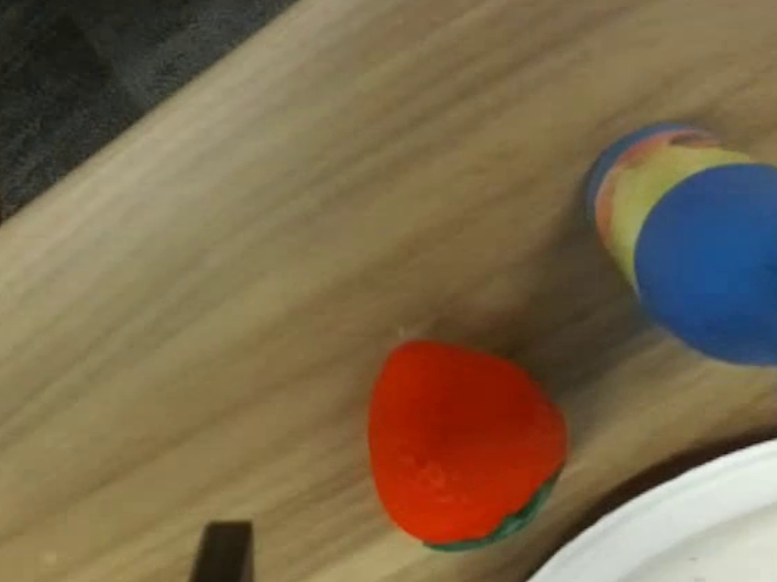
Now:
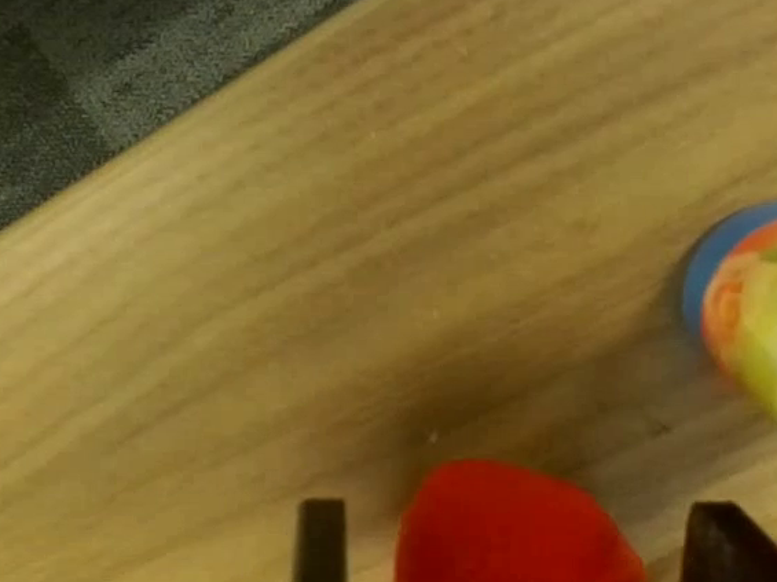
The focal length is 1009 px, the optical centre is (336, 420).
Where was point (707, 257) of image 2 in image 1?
[601, 172]
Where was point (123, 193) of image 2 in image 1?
[146, 148]
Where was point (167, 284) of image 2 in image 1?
[184, 217]
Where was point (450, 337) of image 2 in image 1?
[407, 249]
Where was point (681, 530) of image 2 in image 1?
[606, 398]
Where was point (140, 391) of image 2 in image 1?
[169, 304]
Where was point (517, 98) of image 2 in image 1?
[444, 55]
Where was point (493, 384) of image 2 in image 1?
[444, 285]
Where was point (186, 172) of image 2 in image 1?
[193, 129]
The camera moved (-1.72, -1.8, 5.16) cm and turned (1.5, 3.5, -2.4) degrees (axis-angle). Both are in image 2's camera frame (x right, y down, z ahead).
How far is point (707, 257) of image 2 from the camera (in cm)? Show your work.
In image 1: (601, 172)
Lens distortion: small
With the camera's turn undone = (601, 172) rotated by (-1.5, -3.5, 2.4) degrees = (544, 213)
Parallax in x = 544 − 707 = -163 px
Pixels from centre = 544 − 336 = 208 px
Depth = (focal length × move right − pixels from centre × move ahead) ÷ parallax = (1009 × (-1.72) − 208 × 5.16) ÷ (-163) = (-1735.48 − 1073.28) ÷ (-163) = -2808.76 ÷ (-163) = 17.2 cm
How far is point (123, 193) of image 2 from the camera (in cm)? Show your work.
In image 1: (146, 148)
Lens distortion: small
With the camera's turn undone = (146, 148) rotated by (-1.5, -3.5, 2.4) degrees = (94, 164)
Parallax in x = 94 − 123 = -29 px
Pixels from centre = 94 − 336 = -242 px
Depth = (focal length × move right − pixels from centre × move ahead) ÷ parallax = (1009 × (-1.72) − (-242) × 5.16) ÷ (-29) = (-1735.48 − (-1248.72)) ÷ (-29) = -486.76 ÷ (-29) = 16.8 cm
